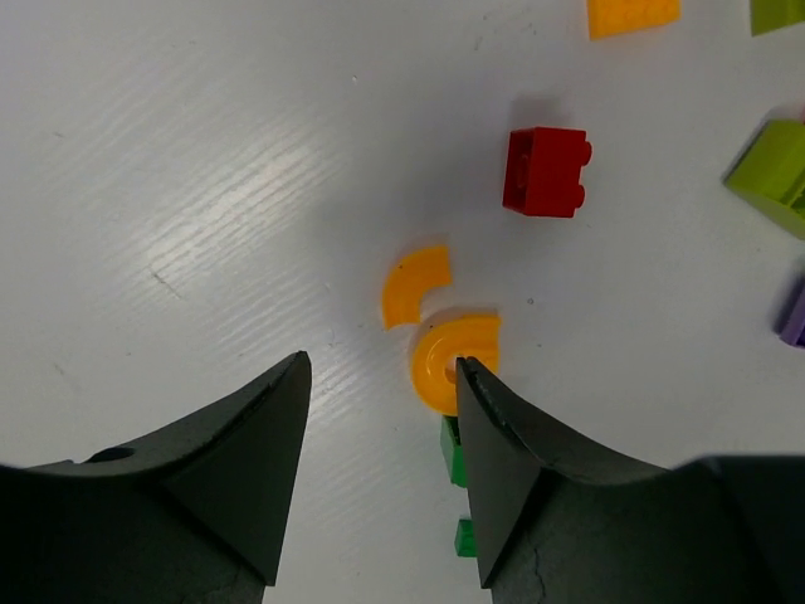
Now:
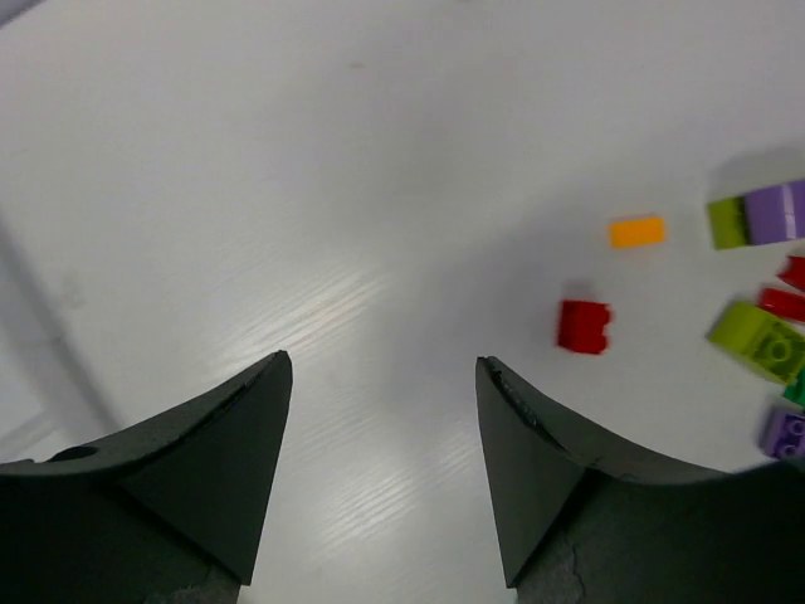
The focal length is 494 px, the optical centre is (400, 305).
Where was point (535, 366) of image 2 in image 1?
[473, 237]
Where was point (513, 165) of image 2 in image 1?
out of view
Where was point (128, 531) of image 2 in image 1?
on the gripper
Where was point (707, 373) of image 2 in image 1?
[719, 233]
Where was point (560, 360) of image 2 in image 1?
[511, 226]
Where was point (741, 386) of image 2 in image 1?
[762, 250]
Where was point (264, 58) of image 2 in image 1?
out of view
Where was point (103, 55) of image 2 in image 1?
out of view
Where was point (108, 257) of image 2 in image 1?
out of view
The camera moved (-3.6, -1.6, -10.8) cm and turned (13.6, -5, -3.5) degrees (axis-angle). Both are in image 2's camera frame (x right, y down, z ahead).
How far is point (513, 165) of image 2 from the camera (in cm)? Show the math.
In image 1: out of view, so can't triangulate
Depth ≈ 30.5 cm
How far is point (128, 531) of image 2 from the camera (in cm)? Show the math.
In image 1: it moves with the camera, so can't triangulate
Depth ≈ 6.5 cm
